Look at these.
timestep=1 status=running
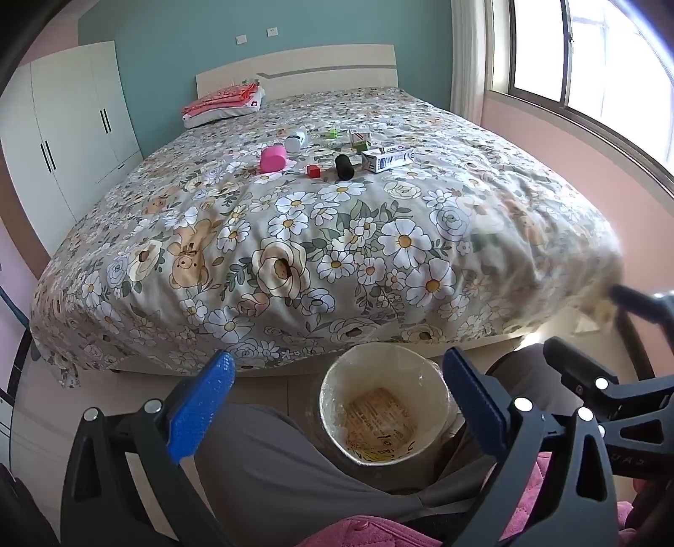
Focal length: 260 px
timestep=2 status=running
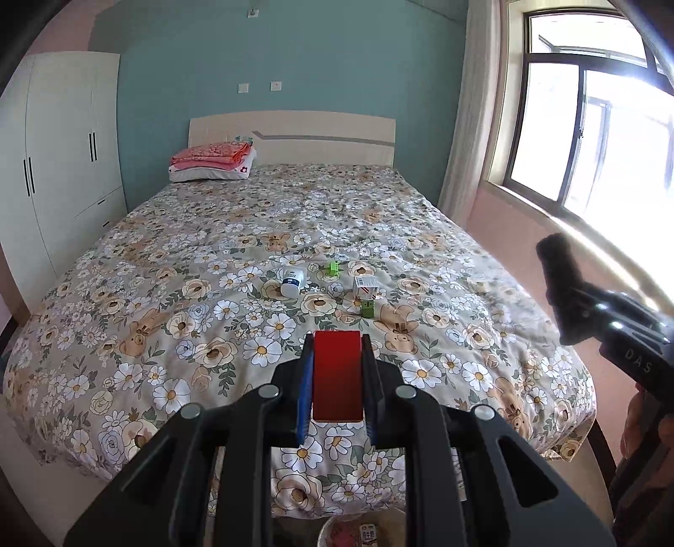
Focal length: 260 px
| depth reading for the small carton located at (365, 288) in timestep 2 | 66.1cm |
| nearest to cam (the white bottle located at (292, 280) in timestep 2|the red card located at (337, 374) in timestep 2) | The red card |
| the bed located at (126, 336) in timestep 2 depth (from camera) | 44.2cm |
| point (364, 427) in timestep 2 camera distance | 36.3cm |
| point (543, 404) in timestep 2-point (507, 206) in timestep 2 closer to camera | Point (543, 404) in timestep 2 |
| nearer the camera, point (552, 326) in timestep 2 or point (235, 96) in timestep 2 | Point (552, 326) in timestep 2 |
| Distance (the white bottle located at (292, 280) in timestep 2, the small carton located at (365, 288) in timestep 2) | 18.6cm |
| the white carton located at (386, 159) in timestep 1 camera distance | 48.5cm |
